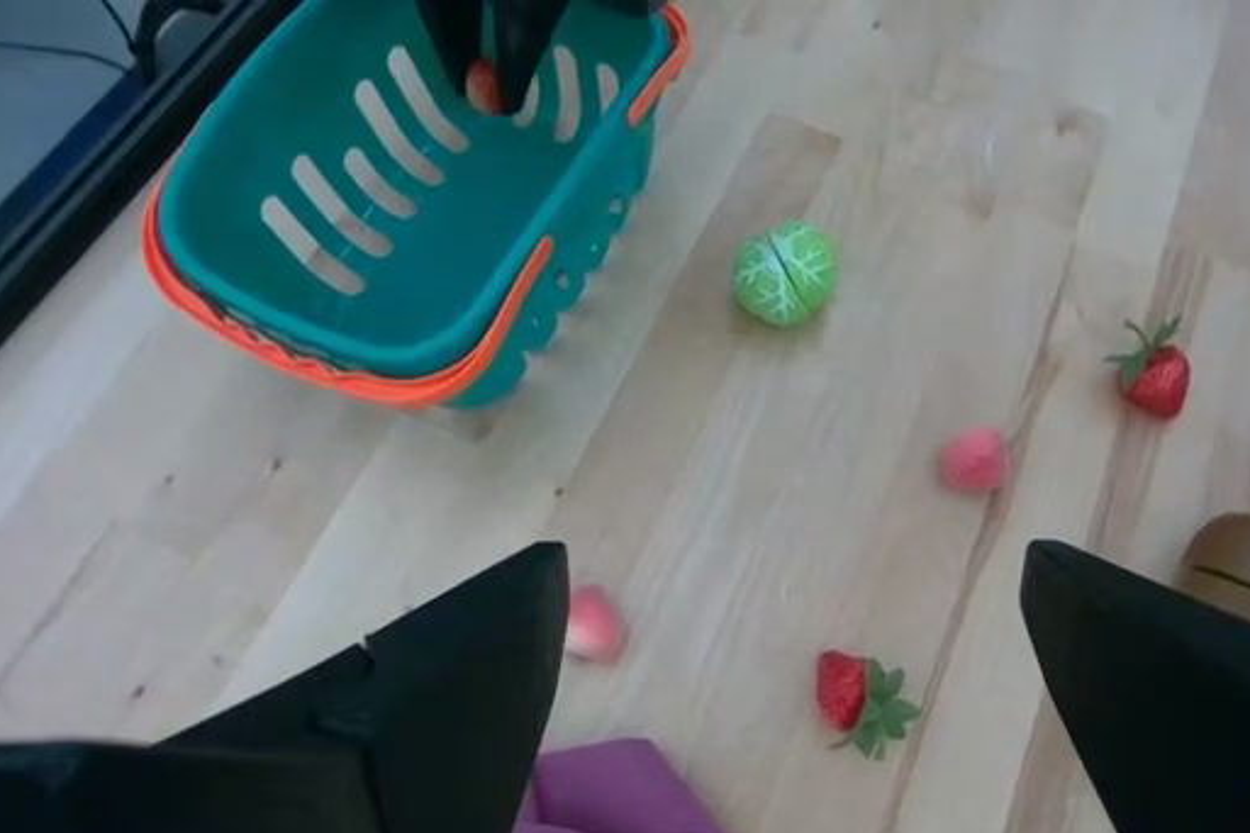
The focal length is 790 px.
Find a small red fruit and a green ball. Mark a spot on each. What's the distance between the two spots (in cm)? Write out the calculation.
Small red fruit: at (1151, 369), depth ≈ 37.4 cm
Green ball: at (788, 264), depth ≈ 37.6 cm
Difference in the image plane ≈ 18.0 cm
Depth difference = 37.6 − 37.4 = 0.2 cm
Straight-line distance = √(difference in the image plane² + depth difference²) = √(18.0² + 0.2²) = 18.0 cm
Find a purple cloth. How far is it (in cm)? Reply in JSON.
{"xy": [615, 819], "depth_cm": 30.6}
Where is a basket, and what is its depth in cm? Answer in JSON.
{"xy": [381, 222], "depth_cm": 42.5}
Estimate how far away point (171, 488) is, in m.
0.373
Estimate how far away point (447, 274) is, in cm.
41.7
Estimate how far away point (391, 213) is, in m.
0.427
